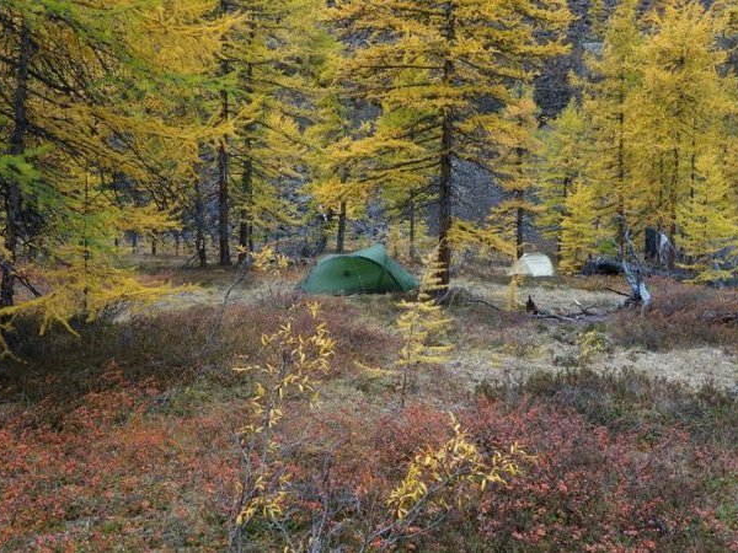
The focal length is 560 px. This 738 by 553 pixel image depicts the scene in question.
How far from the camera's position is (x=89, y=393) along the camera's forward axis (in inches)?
300

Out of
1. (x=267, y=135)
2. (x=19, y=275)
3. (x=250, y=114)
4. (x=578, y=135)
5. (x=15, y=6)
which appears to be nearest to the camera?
(x=15, y=6)

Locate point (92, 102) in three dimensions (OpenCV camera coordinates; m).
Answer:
(-4.03, -2.54, 8.32)

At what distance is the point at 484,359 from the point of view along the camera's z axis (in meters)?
11.7

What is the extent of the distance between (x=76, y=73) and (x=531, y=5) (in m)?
11.2

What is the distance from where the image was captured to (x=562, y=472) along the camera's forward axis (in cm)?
601

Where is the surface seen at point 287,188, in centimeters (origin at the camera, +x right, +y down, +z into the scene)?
(-707, -762, 4906)

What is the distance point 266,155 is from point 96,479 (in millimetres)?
17362

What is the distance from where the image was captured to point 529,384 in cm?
925

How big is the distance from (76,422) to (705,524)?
701 cm

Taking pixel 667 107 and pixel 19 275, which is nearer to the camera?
pixel 19 275

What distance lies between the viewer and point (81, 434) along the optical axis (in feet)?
22.2

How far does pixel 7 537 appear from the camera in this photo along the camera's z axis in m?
4.85

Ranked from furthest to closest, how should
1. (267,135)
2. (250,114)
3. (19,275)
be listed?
(267,135) → (250,114) → (19,275)

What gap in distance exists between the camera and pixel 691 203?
24.7 metres

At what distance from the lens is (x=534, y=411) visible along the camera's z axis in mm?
7722

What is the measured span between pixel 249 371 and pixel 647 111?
73.6ft

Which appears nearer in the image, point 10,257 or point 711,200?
point 10,257

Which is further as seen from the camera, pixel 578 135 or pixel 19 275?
pixel 578 135

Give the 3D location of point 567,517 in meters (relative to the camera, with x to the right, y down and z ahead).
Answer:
(1.93, 2.34, 5.44)

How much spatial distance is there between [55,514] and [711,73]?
27.5 m

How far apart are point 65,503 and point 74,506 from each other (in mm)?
88

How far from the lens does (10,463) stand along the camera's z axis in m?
5.90
